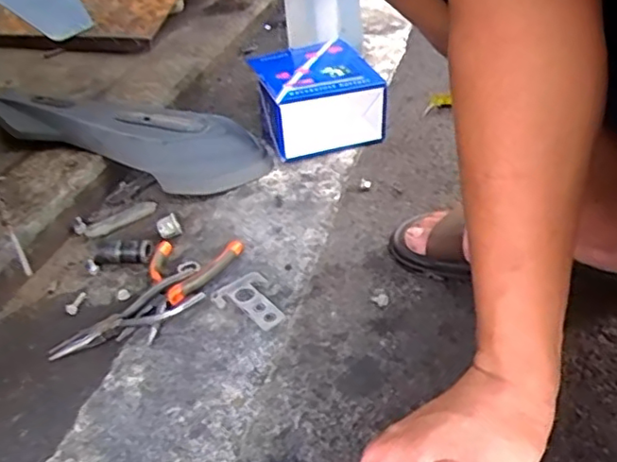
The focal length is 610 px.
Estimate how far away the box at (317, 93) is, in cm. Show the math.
Edges: (262, 110), (386, 83)
Actual size ≈ 18.7 cm
Size in the image = sqrt((386 - 262)^2 + (110 - 83)^2) = 127 px
Distance = focal length * actual size / size in the image = 610 * 18.7 / 127 = 89.8 cm
